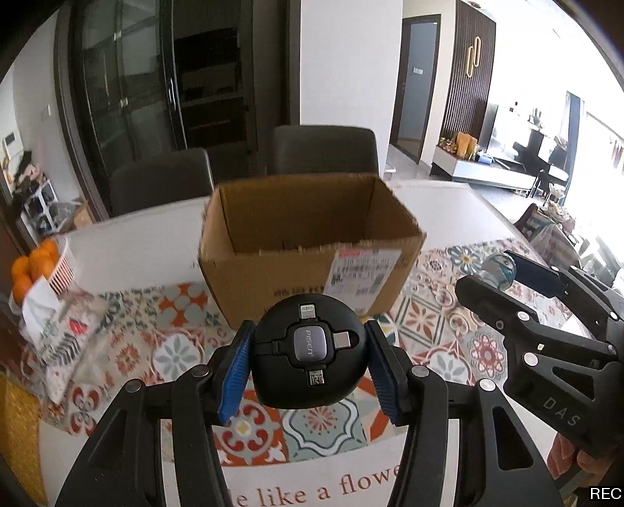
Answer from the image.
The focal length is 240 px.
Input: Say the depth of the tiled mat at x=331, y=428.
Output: Depth: 23.4 centimeters.
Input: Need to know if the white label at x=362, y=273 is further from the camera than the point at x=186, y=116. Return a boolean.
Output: false
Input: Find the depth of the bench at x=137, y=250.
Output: Depth: 44.0 centimeters.
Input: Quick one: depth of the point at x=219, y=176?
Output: Roughly 223.8 centimeters.
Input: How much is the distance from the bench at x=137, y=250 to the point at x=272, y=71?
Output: It's about 134.6 centimeters.
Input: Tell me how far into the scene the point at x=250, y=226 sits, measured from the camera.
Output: It's about 36.3 centimeters away.
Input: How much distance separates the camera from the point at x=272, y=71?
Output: 110.5 centimeters, roughly.
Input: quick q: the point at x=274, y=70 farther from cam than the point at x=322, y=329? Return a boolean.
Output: true
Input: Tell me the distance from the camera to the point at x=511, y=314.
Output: The depth is 8.2 centimeters.
